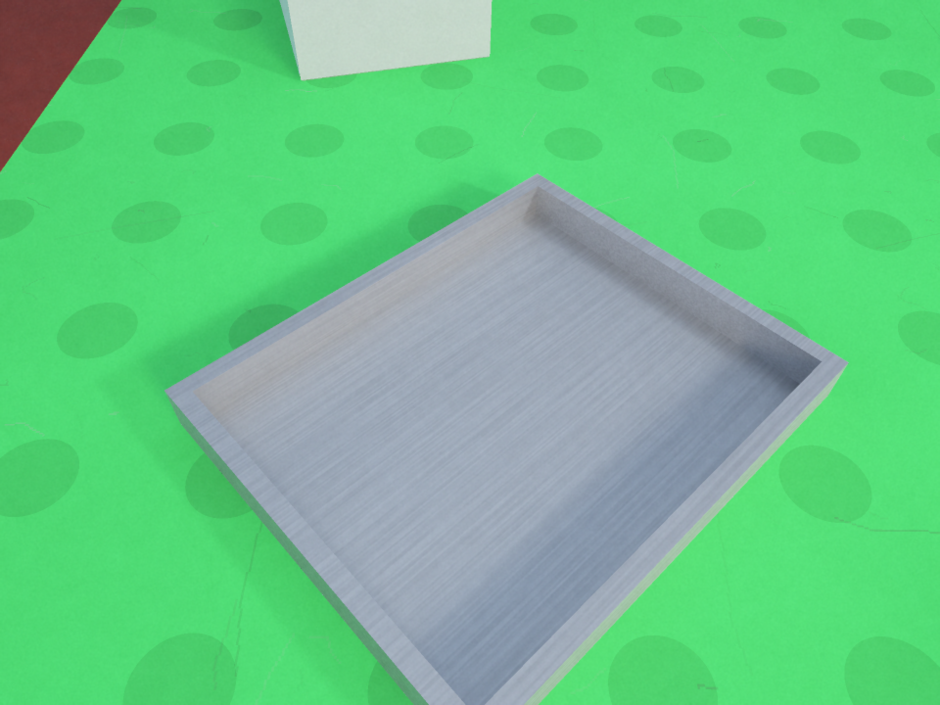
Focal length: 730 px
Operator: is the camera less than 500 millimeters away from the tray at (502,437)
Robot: Yes
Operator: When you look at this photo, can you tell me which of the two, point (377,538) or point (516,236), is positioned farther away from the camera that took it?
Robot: point (516,236)
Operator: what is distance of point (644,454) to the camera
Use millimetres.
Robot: 191
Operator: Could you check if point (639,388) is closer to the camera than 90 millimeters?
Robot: No
